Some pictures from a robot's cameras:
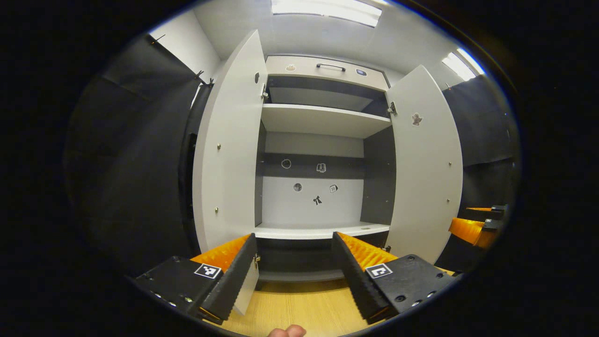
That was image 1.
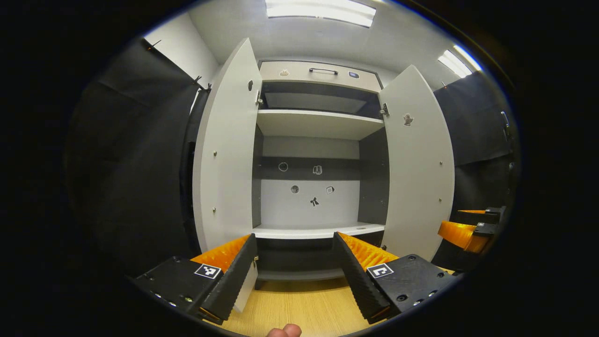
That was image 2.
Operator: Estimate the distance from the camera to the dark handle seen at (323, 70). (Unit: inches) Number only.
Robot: 17.0
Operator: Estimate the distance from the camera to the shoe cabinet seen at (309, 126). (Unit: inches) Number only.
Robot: 21.0
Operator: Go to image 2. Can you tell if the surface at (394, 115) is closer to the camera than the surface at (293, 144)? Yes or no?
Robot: yes
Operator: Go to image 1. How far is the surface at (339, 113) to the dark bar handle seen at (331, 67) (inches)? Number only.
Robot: 8.8
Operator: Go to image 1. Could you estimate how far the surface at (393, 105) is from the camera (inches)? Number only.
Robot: 15.7
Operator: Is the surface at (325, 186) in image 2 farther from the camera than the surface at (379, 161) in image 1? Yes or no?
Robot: yes
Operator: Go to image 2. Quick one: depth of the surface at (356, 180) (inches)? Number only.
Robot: 26.4
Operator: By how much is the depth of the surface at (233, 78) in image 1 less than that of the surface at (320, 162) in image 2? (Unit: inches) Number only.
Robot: 19.0
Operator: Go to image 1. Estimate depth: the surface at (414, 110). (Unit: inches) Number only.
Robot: 12.3
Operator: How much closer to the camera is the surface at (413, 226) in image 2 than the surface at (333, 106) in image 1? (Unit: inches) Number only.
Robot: 12.2
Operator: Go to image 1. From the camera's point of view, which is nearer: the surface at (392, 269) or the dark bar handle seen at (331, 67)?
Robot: surface at (392, 269)
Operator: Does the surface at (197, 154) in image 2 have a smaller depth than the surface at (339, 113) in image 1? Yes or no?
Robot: yes
